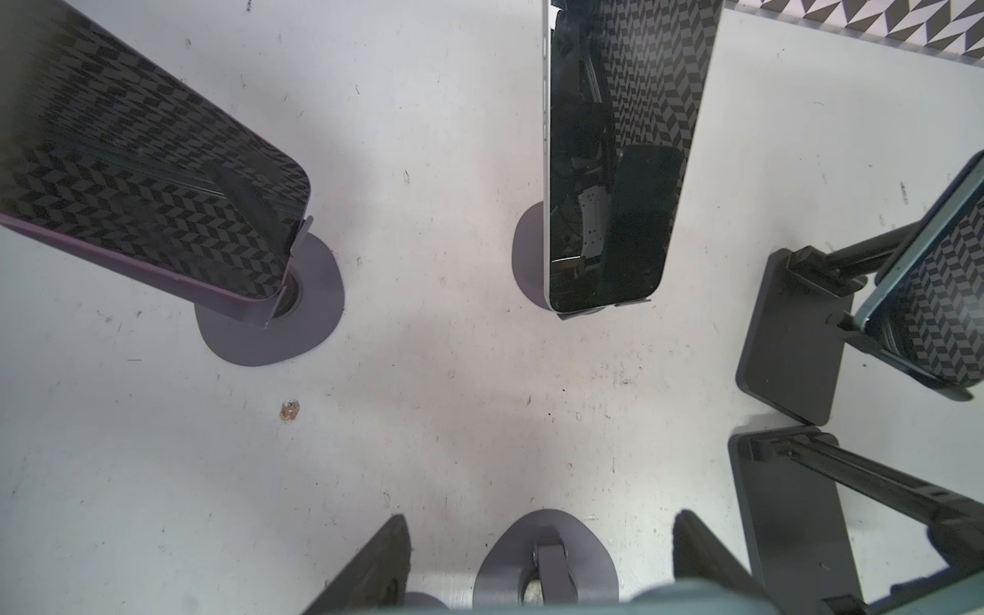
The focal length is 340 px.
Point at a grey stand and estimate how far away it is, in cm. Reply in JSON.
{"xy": [548, 547], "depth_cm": 20.3}
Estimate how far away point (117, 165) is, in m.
0.12
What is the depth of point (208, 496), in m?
0.19
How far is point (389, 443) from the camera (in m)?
0.21
